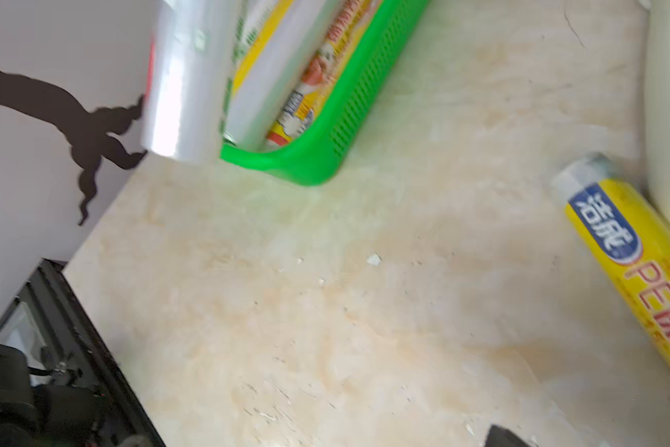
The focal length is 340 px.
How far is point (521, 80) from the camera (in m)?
0.325
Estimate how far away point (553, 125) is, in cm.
29.7
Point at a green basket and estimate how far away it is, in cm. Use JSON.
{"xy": [306, 162], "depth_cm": 32.2}
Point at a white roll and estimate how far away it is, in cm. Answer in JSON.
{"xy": [272, 77], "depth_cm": 35.6}
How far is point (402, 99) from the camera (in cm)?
37.8
